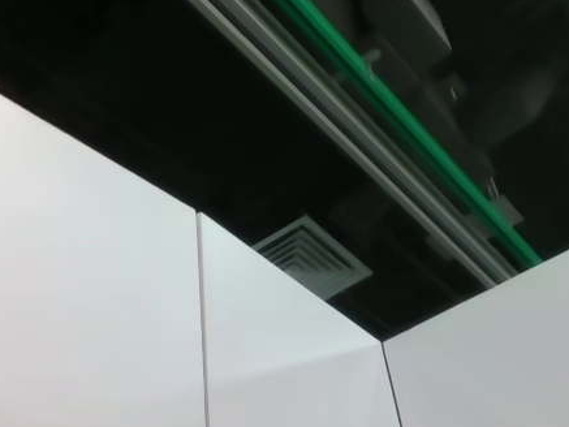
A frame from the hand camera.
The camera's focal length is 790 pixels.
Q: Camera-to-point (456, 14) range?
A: It's about 3.11 m away.
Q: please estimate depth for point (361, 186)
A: Around 3.16 m.
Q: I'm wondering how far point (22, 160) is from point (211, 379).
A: Estimated: 0.27 m.
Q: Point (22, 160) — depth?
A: Maybe 0.75 m.
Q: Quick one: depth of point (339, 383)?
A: Depth: 1.00 m.
